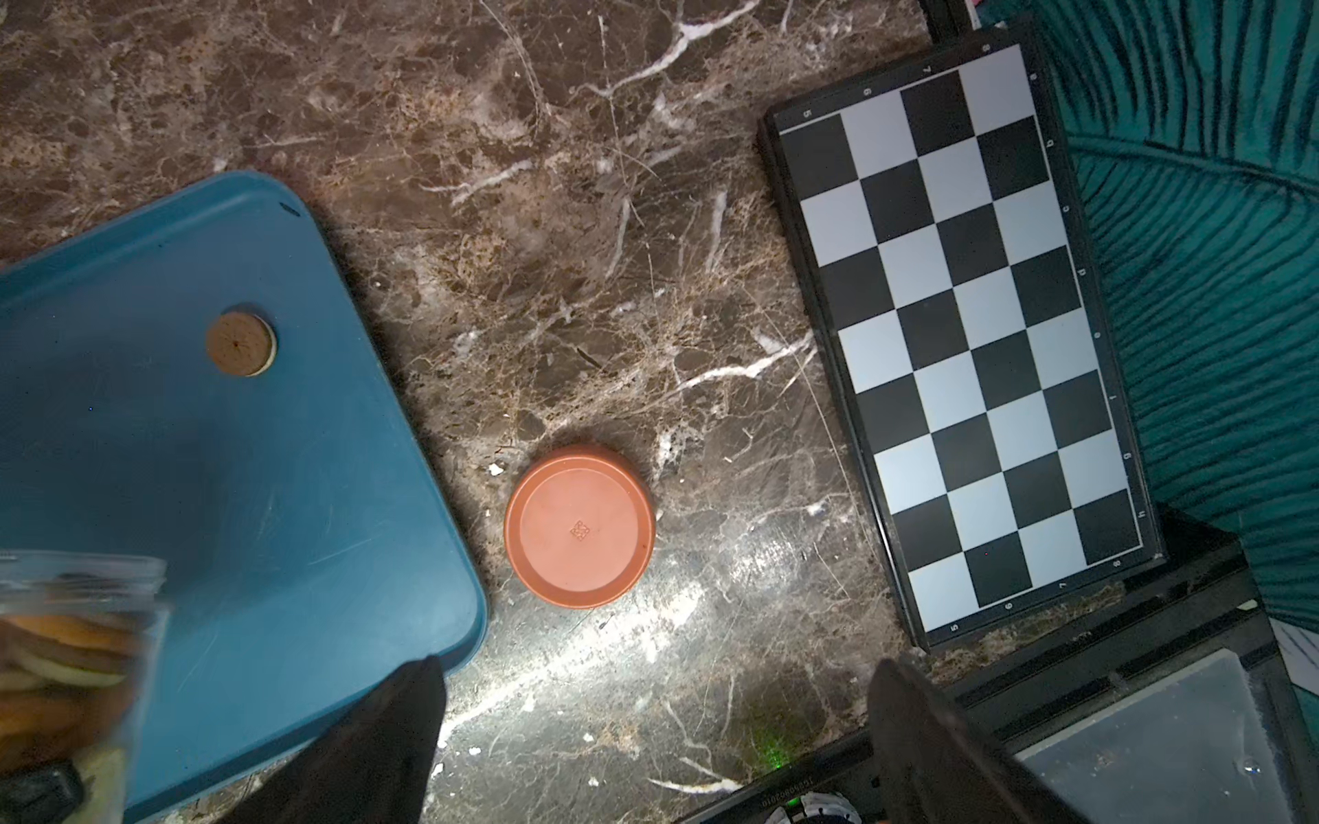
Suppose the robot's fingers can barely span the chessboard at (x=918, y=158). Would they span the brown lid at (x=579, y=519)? yes
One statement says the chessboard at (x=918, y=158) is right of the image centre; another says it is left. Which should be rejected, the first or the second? the second
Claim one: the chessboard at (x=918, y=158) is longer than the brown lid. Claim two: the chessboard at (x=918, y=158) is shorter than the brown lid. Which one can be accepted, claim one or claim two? claim one
